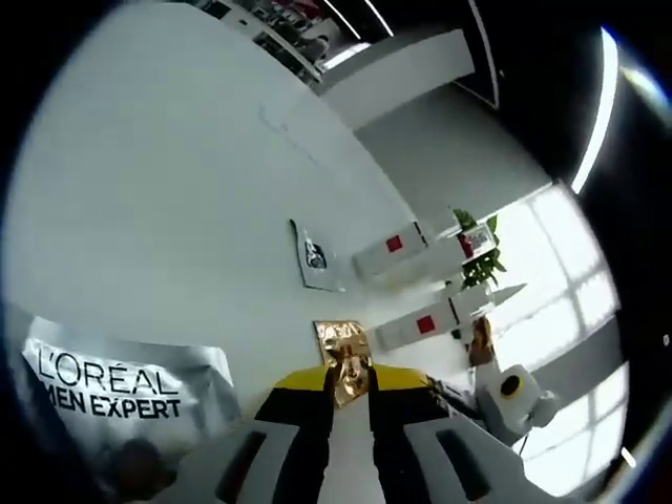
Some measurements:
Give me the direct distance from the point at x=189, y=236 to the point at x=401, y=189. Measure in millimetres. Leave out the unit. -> 2852
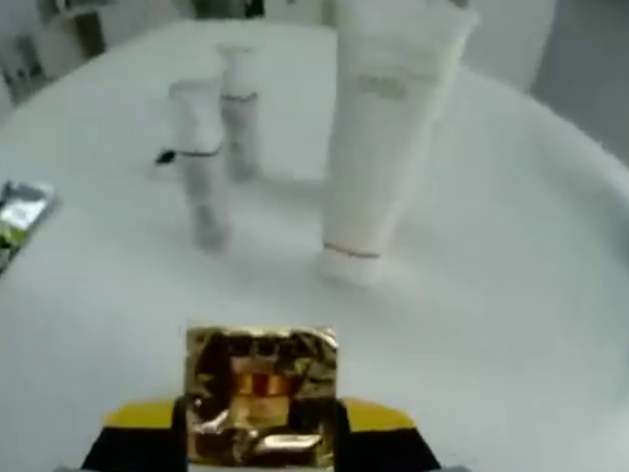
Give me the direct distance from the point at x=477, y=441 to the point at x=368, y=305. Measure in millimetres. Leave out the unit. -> 133
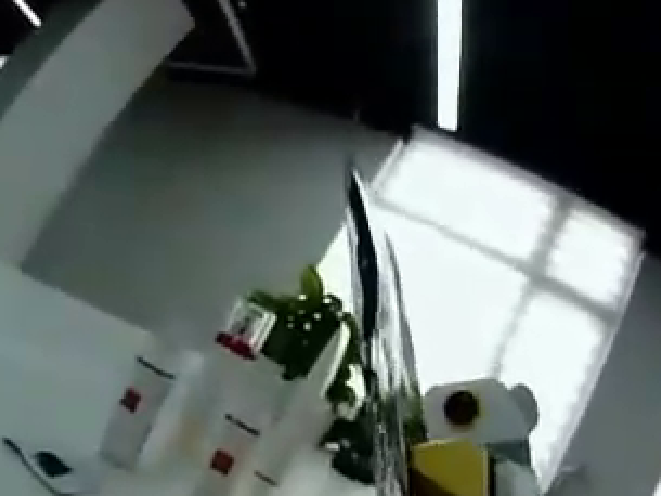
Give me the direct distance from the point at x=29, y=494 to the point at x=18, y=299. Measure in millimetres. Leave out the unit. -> 600
